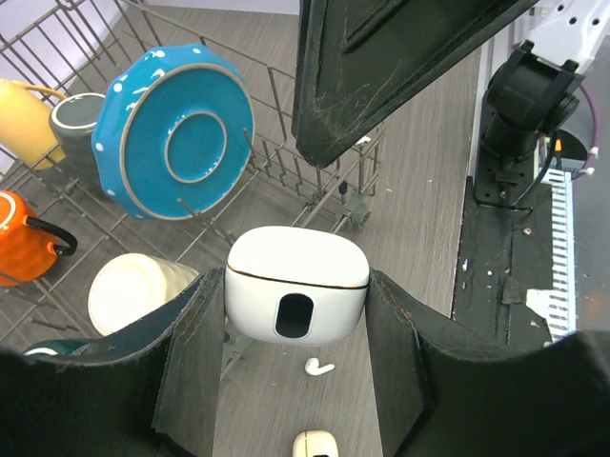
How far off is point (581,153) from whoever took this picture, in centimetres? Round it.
50 centimetres
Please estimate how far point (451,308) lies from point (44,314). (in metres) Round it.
0.50 metres
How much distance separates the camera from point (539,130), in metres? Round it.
0.42 metres
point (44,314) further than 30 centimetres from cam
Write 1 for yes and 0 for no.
1
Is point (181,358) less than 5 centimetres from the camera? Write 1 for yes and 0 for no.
0
